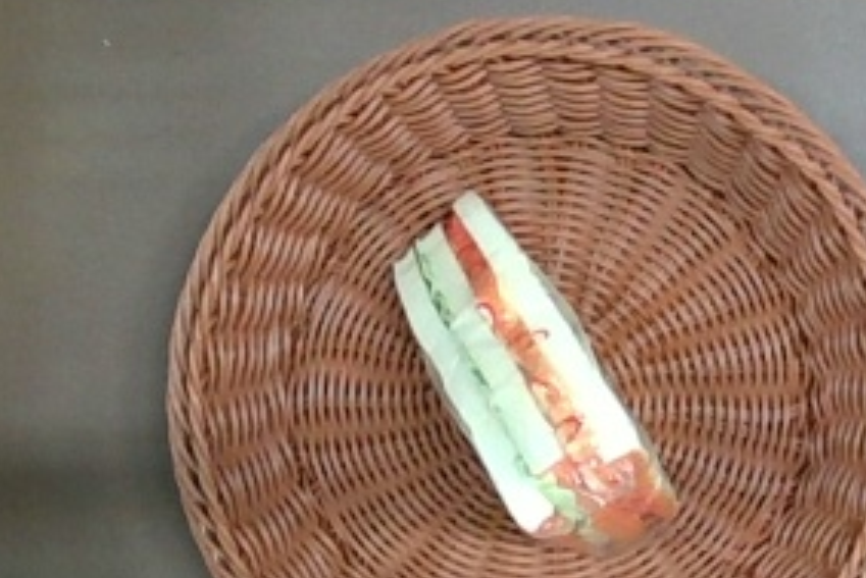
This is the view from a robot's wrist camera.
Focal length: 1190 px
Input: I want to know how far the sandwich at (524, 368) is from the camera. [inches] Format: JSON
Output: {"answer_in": 16.3}
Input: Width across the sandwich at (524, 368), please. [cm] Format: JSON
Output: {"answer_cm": 5.4}
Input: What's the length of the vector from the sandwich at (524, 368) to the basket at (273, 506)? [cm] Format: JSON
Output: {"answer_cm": 14.3}
